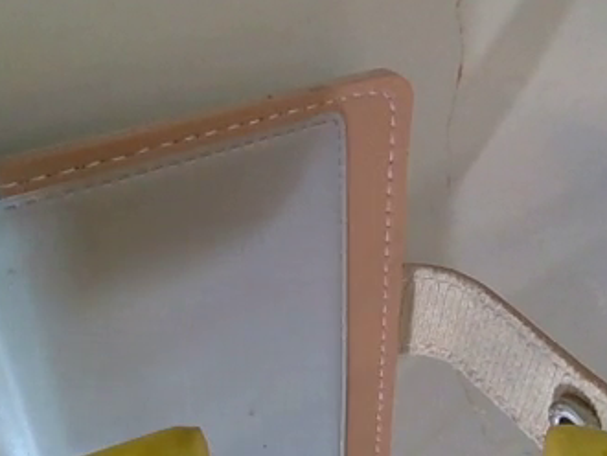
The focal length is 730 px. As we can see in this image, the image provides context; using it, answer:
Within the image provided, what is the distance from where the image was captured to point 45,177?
0.084 m

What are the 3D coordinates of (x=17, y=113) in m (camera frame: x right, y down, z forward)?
(-0.033, -0.013, 0.086)

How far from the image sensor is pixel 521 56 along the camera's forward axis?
0.144 m

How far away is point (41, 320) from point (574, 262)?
0.516 feet

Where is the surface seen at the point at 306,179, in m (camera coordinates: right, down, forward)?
(0.001, -0.007, 0.109)

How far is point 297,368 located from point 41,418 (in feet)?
0.144

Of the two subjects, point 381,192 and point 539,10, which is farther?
point 539,10

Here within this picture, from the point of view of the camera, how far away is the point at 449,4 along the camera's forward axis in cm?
12.4

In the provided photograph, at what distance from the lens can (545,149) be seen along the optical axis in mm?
166

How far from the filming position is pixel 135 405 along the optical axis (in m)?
0.104

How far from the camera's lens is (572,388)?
11.3 cm

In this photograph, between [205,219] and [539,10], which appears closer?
[205,219]

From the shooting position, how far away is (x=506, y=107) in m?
0.149

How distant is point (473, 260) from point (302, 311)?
0.200 feet

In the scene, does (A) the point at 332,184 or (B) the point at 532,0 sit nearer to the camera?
(A) the point at 332,184

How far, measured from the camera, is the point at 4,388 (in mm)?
89

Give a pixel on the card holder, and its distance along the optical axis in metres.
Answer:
(142, 289), 0.098 metres
